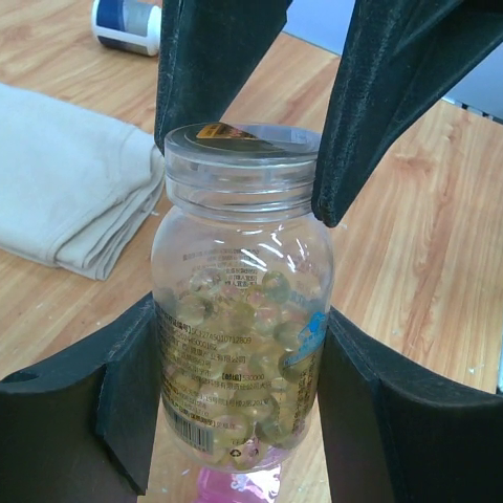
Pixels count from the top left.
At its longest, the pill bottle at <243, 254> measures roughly 95 millimetres.
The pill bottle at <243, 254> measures 46 millimetres across.
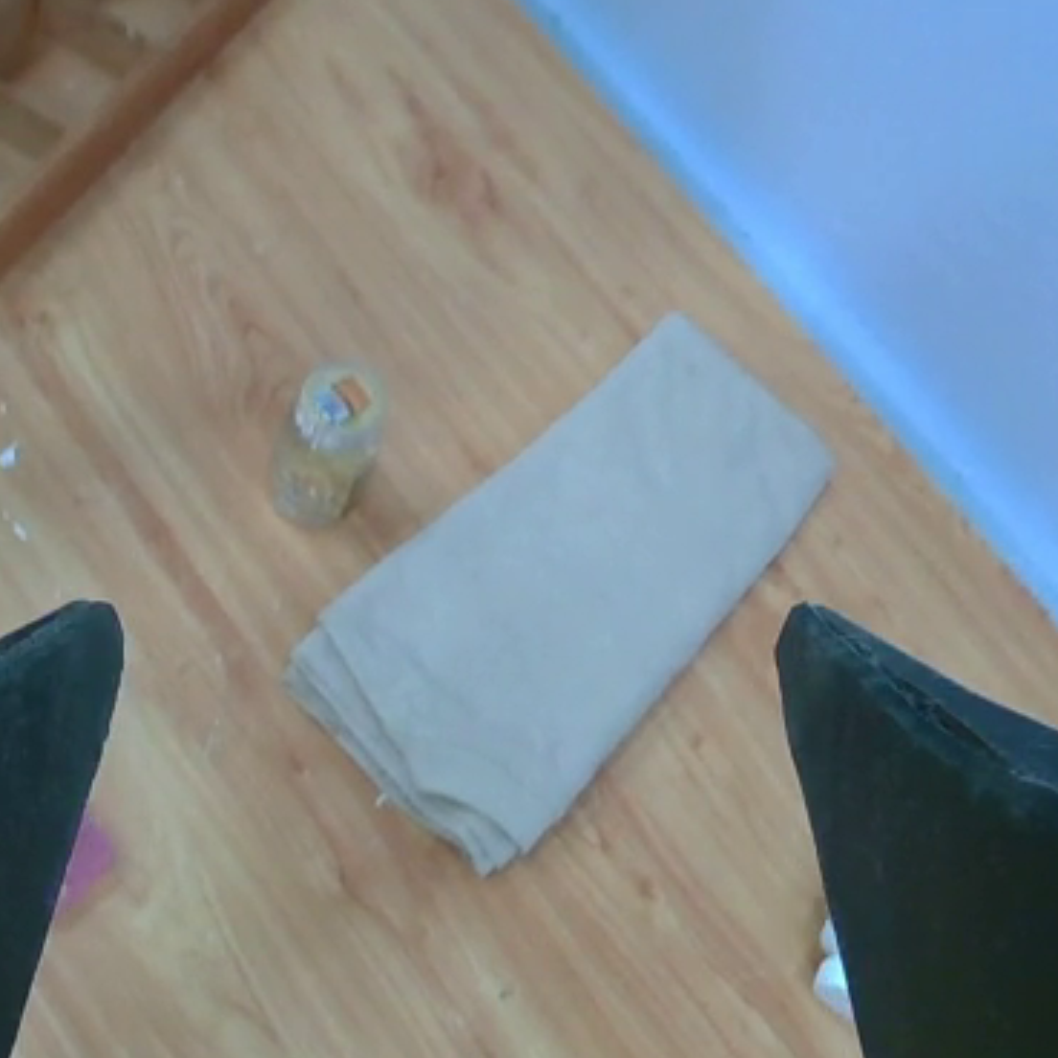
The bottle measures 44 millimetres across.
